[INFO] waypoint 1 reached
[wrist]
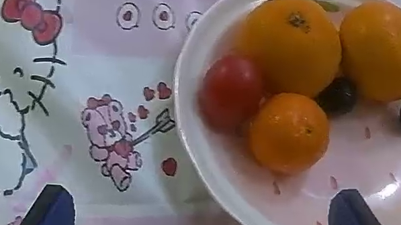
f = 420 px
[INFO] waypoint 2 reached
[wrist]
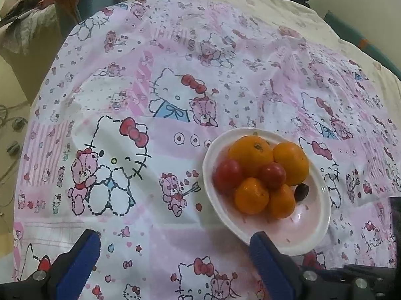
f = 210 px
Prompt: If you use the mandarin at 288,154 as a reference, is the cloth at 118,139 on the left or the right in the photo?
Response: left

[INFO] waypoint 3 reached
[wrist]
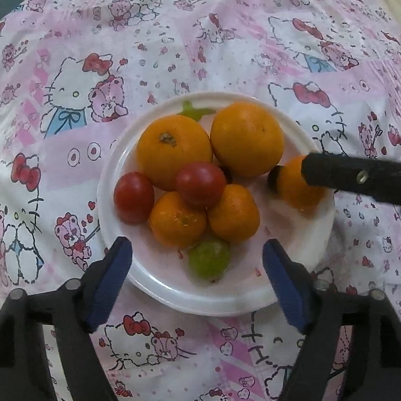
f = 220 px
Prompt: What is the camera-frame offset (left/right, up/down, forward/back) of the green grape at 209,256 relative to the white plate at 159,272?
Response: right 37 millimeters / up 13 millimeters / back 0 millimeters

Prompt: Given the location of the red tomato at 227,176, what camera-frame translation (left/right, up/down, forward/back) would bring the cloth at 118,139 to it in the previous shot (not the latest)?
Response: right 129 millimeters / down 47 millimeters / back 17 millimeters

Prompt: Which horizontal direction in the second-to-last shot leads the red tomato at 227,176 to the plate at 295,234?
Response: right

